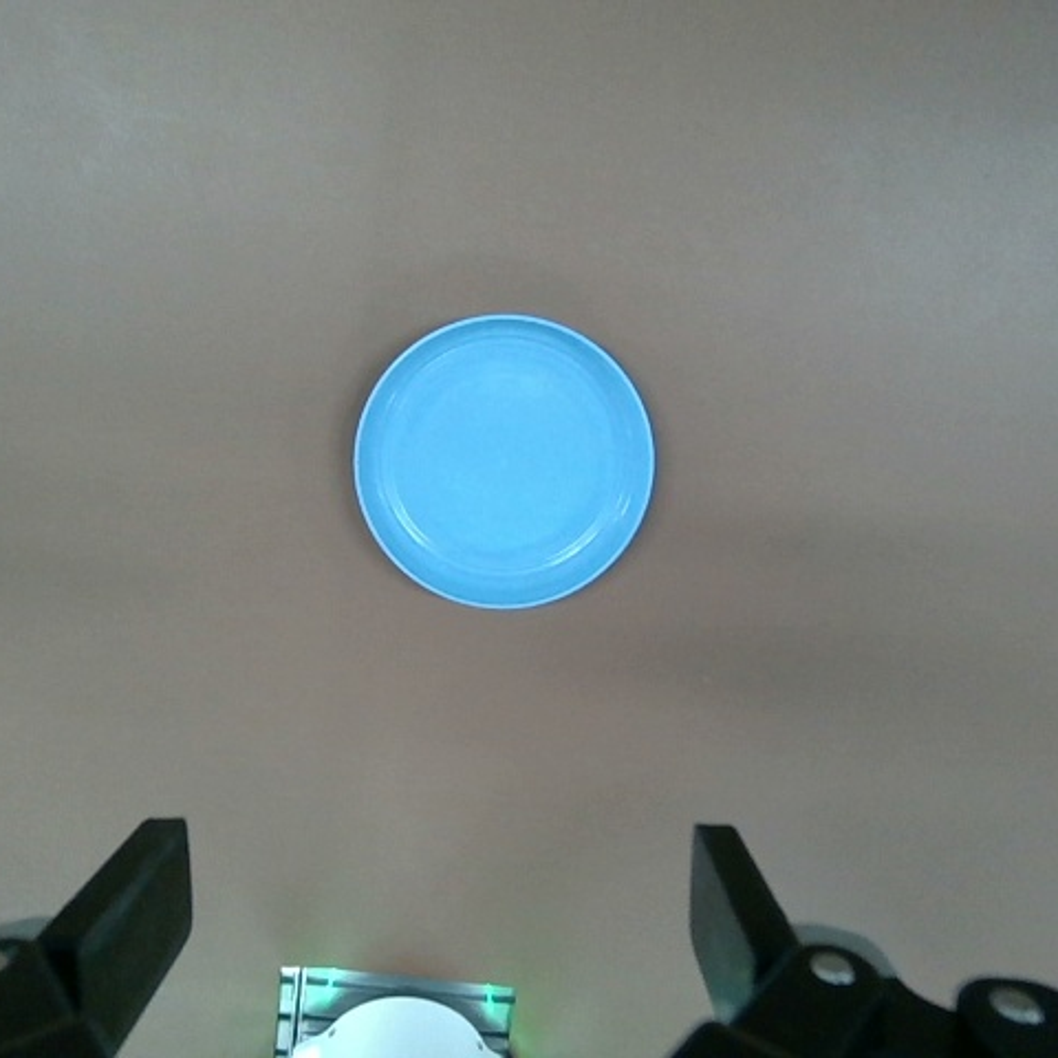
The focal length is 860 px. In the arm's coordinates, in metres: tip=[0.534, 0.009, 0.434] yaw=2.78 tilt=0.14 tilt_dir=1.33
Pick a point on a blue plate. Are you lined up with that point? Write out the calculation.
Blue plate: at (503, 452)
Spot straight below the gripper: (472, 460)
Gap right in the picture ≈ 0.021 m
Gap up in the picture ≈ 0.005 m
Picture right, in the arm's axes = (cos(yaw), sin(yaw)) = (cos(2.78), sin(2.78)) = (-0.935, 0.354)
Picture up, in the arm's axes = (-sin(yaw), cos(yaw)) = (-0.354, -0.935)
Move = gap right × picture right + gap up × picture up = 0.021 × (-0.935, 0.354) + 0.005 × (-0.354, -0.935) = (-0.021, 0.003) m
Goal = tip + move = (0.534, 0.009) + (-0.021, 0.003) = (0.513, 0.012) m
Distance to move = √((-0.021)² + 0.003²) = 0.021 m
Lined up (within 0.02 m)? 0.021 ≥ 0.02, so no
